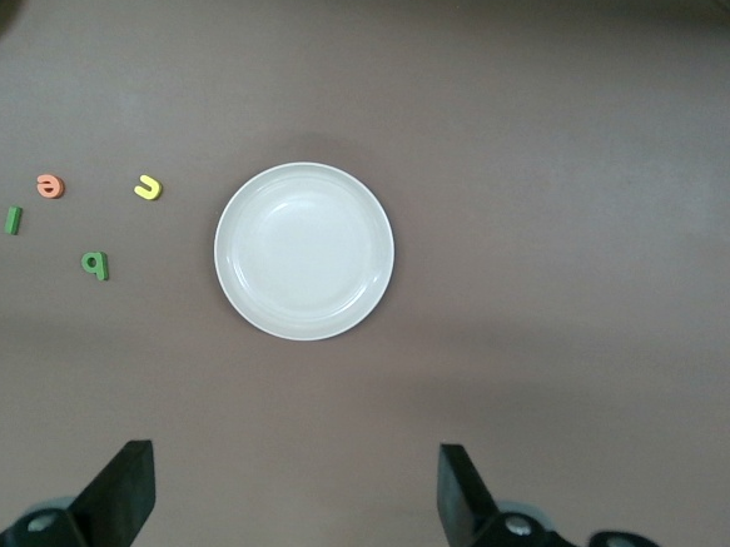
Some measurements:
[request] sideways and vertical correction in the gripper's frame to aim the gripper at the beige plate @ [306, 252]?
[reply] Go 0.6 inches left and 1.7 inches up.
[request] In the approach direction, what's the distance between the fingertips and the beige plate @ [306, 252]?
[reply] That'd be 15.7 inches.
